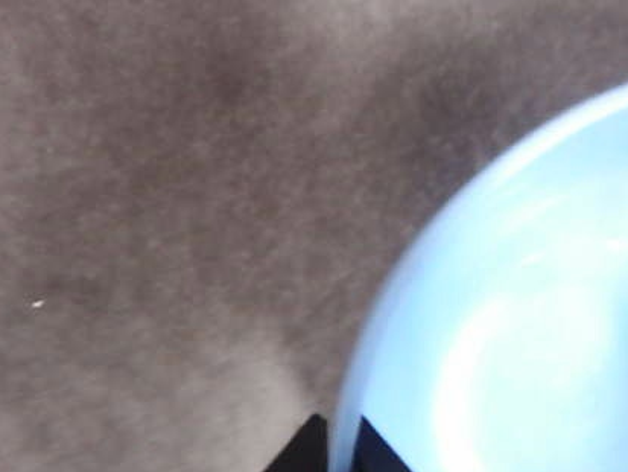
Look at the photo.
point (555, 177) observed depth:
13.7 centimetres.
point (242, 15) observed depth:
15.4 centimetres.
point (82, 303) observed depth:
15.0 centimetres.
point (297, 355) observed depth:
15.6 centimetres.
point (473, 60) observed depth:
16.1 centimetres.
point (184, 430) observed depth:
15.3 centimetres.
